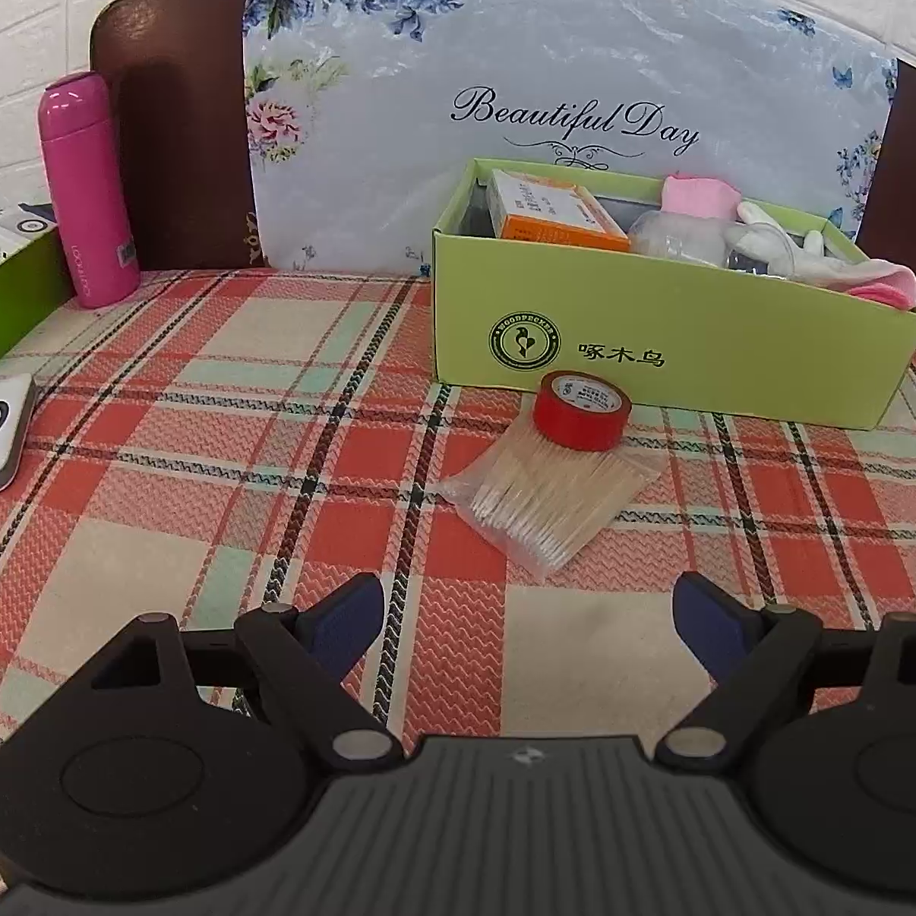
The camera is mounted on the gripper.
Imagine looking back at the camera from the far side of the scene. Would the red tape roll be on your left or right compared to the pink bottle at (110, 235)?
left
Is a rightward move in the image the correct choice for getting from the pink bottle at (110, 235) to the red tape roll?
yes
Pushed sideways the short way to the frame's border, which border does the plaid cloth at (237, 440) hit, right or left?
left
